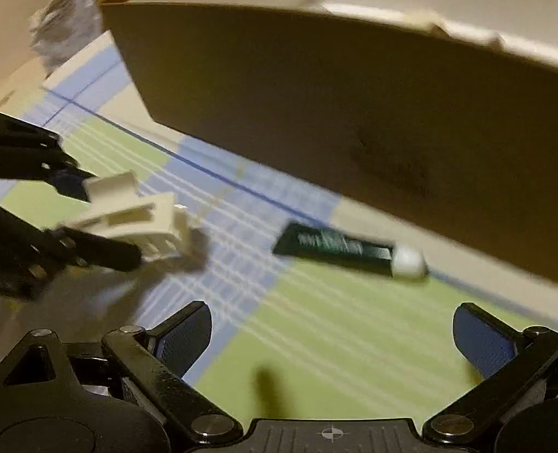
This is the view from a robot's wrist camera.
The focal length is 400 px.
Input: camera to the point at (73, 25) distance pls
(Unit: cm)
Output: Approximately 100.6 cm.
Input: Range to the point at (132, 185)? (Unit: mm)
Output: Approximately 211 mm.
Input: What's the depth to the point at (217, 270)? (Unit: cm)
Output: Approximately 22.8 cm.
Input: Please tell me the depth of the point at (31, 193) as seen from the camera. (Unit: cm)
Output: Approximately 32.3 cm.
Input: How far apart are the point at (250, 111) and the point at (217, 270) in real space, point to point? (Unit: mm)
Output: Approximately 92 mm.
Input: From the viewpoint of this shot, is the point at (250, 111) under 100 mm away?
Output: Nope.
